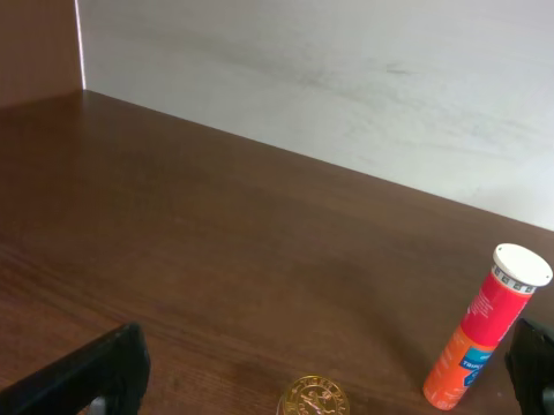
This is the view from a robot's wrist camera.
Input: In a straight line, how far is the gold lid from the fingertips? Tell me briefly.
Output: The fingertips are 19.3 cm from the gold lid.
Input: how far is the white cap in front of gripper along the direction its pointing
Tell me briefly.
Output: Close to 10.7 cm.
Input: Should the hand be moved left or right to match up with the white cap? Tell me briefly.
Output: Pretty sure it's right.
